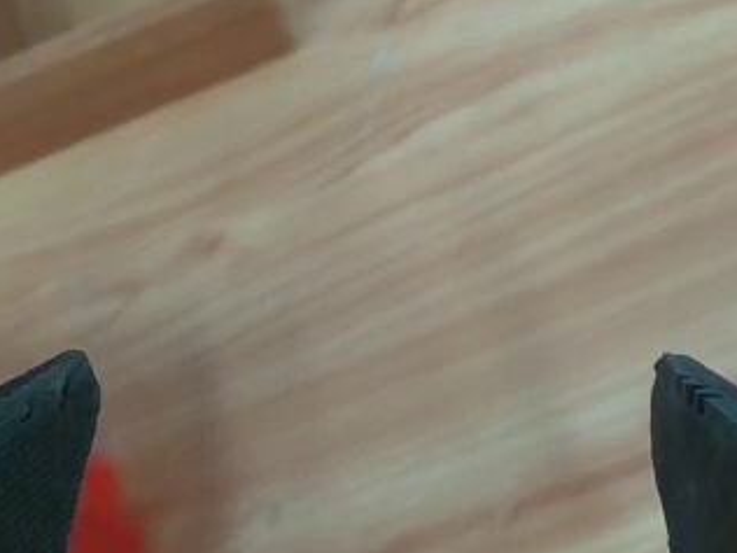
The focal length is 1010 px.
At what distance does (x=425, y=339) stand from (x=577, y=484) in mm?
61

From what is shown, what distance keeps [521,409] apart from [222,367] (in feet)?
0.303

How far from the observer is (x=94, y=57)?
12.02 inches

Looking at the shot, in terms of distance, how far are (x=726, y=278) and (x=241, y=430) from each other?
0.498 feet

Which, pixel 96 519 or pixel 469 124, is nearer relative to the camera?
pixel 96 519

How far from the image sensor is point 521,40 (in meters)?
0.324

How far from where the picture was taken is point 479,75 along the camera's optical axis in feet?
1.062

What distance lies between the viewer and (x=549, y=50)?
322 millimetres

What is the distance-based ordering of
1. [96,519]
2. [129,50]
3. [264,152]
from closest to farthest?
[96,519]
[129,50]
[264,152]

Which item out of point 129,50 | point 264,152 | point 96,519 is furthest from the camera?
point 264,152

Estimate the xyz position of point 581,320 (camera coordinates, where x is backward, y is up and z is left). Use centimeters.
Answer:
(-29.6, -1.3, -6.4)

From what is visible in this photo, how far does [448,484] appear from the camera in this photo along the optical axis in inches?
11.44

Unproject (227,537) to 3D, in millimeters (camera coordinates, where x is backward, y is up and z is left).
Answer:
(-299, -76, 41)

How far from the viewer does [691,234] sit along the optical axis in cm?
29.7

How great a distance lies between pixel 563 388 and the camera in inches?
11.49

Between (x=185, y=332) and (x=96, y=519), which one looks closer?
(x=96, y=519)

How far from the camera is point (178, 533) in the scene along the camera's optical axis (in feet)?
0.990

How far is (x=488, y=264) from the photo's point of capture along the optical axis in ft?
1.004

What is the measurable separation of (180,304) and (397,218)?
74 millimetres

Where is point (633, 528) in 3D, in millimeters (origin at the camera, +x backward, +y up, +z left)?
(-278, -70, -74)

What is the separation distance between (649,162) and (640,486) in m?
0.098

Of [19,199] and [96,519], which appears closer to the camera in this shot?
[96,519]

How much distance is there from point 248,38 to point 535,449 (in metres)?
0.156
